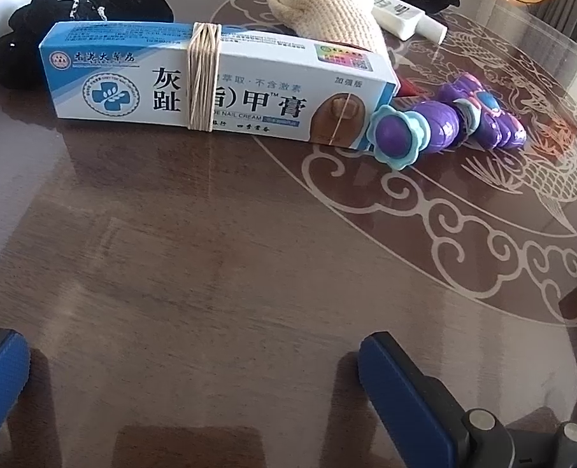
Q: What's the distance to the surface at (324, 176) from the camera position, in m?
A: 0.16
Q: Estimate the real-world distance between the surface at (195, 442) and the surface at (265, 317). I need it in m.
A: 0.05
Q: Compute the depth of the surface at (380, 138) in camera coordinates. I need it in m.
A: 0.15
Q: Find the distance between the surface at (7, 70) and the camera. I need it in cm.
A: 15
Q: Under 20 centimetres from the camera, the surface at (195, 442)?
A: Yep
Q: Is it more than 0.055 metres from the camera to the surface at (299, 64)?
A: Yep
